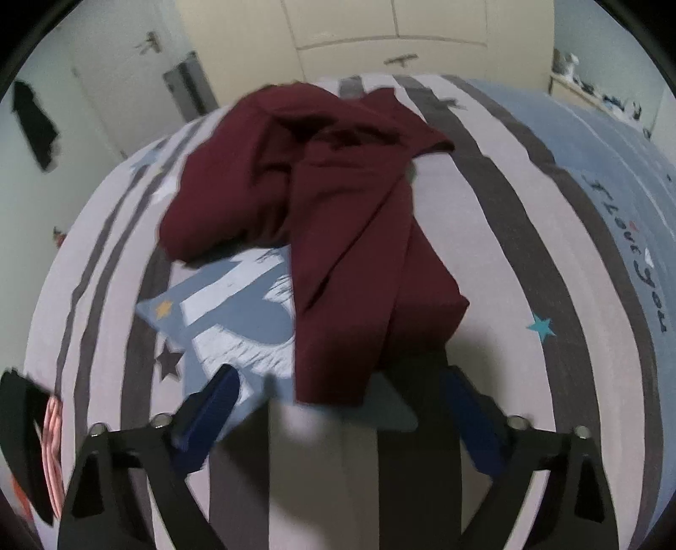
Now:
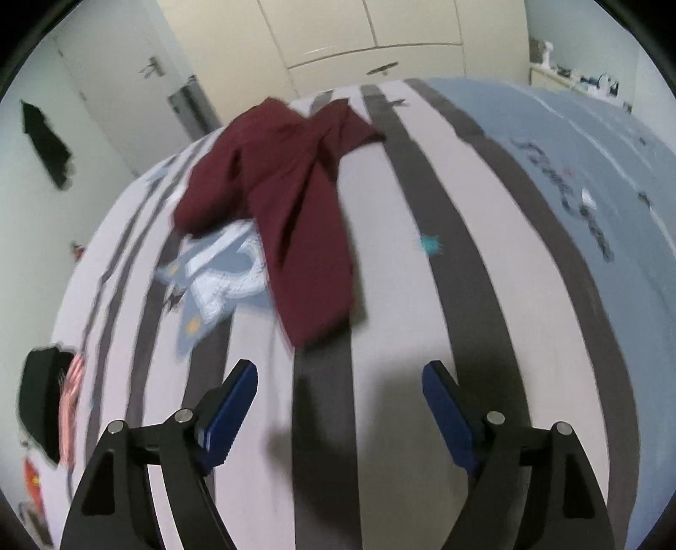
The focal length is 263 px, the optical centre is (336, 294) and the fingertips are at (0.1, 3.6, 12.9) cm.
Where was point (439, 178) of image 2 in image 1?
[532, 220]
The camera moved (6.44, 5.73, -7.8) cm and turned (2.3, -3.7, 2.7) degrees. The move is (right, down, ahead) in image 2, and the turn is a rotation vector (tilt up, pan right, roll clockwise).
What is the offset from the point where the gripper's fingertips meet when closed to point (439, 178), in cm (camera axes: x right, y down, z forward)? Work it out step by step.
In image 1: (532, 220)
Lens distortion: too large to triangulate
Depth by eye ≈ 23.7 cm
Right of the camera ≈ 10.6 cm
Down from the camera ≈ -11.9 cm
From the fingertips = (right, down, depth) − fingertips = (10.6, -11.9, 23.7) − (0.1, 3.6, 12.9) = (10.5, -15.5, 10.8) cm
Between the fingers? no
